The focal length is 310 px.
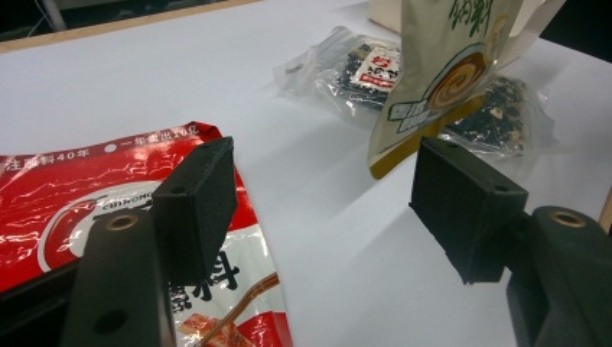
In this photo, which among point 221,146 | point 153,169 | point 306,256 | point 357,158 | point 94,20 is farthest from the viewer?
point 94,20

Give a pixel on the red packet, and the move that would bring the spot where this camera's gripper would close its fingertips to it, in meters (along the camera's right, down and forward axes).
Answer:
(65, 195), offset (-0.158, 0.019, 0.090)

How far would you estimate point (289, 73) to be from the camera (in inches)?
13.65

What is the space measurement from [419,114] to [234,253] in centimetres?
13.7

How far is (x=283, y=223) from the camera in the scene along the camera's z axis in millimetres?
214

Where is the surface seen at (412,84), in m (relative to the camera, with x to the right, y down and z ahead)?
(0.055, -0.046, 0.163)

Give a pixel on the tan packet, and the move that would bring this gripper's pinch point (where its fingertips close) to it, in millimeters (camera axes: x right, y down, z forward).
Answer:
[440, 71], offset (68, -50, 60)

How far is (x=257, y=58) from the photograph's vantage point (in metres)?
0.373

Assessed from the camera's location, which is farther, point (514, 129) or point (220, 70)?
point (220, 70)

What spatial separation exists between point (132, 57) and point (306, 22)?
249mm

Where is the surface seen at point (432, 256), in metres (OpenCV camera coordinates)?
(0.084, 0.055, 0.209)

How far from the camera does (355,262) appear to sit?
19.9 cm

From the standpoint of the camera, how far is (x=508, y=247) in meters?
0.077

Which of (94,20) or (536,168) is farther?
(94,20)

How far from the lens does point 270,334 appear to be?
154mm

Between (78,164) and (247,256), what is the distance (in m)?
0.135

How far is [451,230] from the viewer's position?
0.090 meters

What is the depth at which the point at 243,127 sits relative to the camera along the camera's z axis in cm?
28.0

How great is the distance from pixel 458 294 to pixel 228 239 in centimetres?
14.6
